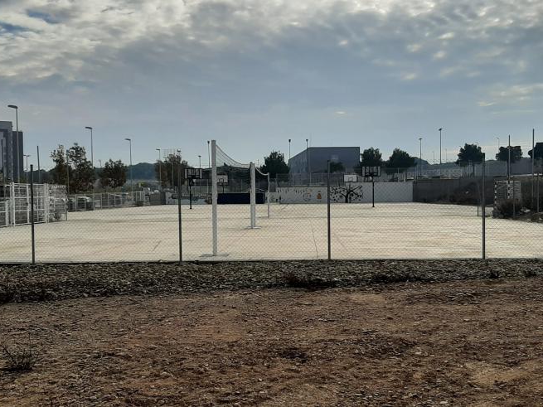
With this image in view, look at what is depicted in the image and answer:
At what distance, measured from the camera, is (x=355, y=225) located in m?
27.6

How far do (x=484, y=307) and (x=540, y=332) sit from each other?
1.46 meters

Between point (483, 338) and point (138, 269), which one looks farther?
point (138, 269)

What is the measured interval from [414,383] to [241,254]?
10.3 metres

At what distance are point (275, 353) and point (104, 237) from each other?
17076 mm

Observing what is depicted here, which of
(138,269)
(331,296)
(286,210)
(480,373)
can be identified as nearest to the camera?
(480,373)

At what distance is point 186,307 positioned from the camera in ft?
28.7

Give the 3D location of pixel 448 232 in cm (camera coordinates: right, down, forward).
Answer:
(650, 107, 2255)

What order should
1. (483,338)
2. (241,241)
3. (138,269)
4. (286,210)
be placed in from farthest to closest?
(286,210) > (241,241) > (138,269) > (483,338)

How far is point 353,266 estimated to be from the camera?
41.0ft

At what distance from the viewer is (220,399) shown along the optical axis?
4.93 metres

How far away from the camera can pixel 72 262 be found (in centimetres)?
1377

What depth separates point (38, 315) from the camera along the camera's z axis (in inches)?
330

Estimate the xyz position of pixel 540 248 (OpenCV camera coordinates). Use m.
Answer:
(7.14, 1.19, 16.24)

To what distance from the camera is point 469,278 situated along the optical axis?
11027mm

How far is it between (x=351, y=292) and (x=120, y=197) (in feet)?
187

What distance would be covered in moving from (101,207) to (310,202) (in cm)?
2535

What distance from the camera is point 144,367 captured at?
19.0 feet

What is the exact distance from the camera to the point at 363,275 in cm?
1120

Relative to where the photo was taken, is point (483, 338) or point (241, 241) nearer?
point (483, 338)

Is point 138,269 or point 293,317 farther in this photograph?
point 138,269

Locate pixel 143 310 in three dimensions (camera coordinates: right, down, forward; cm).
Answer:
(-181, 151, 860)

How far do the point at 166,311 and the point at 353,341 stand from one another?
3.02 m
